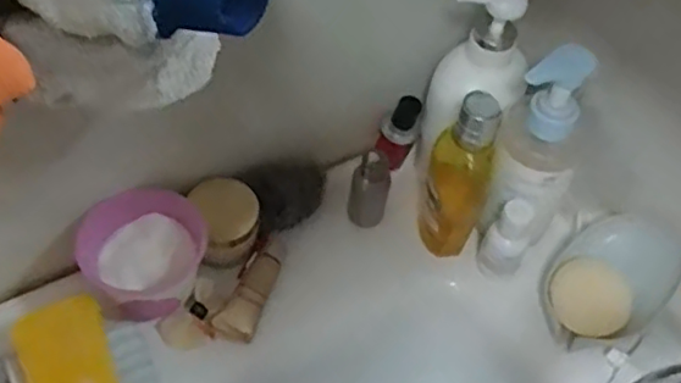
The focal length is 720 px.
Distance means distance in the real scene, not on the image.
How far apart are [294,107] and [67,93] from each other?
0.862 ft

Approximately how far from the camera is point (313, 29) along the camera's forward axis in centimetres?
57.7

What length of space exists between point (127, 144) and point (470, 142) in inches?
9.69

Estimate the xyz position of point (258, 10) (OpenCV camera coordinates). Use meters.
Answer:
(-0.037, -0.082, 0.330)

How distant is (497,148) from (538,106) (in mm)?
52

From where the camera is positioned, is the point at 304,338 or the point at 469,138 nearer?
the point at 469,138

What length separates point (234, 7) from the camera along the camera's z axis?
319mm

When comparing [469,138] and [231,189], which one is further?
[231,189]

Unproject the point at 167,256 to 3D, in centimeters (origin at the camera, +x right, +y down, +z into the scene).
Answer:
(-12.9, 4.9, 54.3)

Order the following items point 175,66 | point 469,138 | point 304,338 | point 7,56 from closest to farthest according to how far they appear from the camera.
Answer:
point 7,56 < point 175,66 < point 469,138 < point 304,338

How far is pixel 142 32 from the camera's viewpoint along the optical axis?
1.054 feet

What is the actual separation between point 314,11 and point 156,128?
153 mm

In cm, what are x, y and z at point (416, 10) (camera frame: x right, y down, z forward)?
(6.3, -15.0, 59.8)

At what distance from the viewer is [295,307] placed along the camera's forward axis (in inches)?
22.67

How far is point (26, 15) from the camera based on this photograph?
338 millimetres

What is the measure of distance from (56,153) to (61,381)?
0.15 m

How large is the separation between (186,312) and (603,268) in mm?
319

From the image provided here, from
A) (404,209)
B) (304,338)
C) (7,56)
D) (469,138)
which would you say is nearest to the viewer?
(7,56)

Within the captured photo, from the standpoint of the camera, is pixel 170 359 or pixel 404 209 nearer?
pixel 170 359

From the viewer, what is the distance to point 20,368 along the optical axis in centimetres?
49.1

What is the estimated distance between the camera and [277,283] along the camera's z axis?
0.58 meters

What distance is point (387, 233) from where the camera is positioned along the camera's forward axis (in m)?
0.62

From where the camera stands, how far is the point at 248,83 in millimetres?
569
